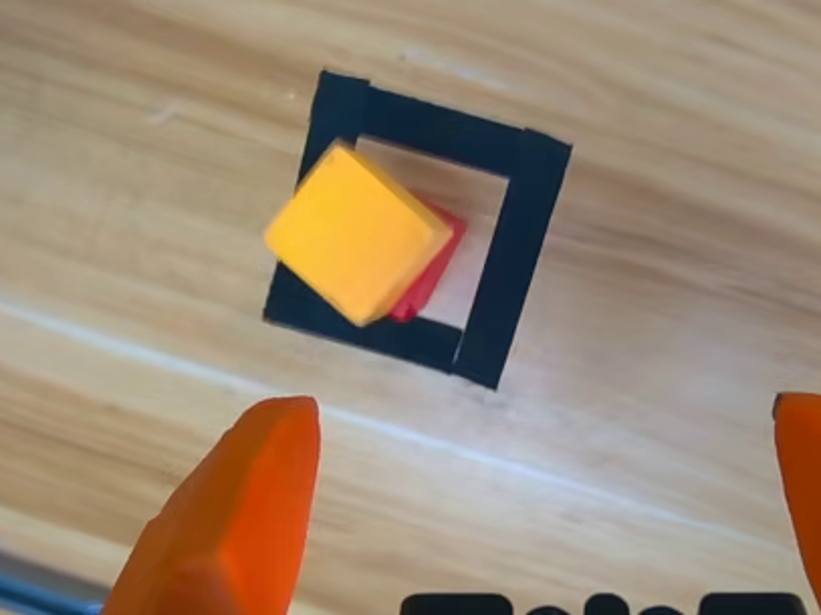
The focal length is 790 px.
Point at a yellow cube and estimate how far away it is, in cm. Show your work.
Position in the image: (352, 234)
Edges: (299, 190), (410, 281)
Apparent span = √((410 − 299)² + (281 − 190)²) = 144 px
Physical span ≈ 4.3 cm
Depth = focal length × physical span / apparent span = 790 × 4.3 / 144 = 23.6 cm
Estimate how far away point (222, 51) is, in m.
0.309
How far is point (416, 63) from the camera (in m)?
0.305
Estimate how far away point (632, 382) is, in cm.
32.3
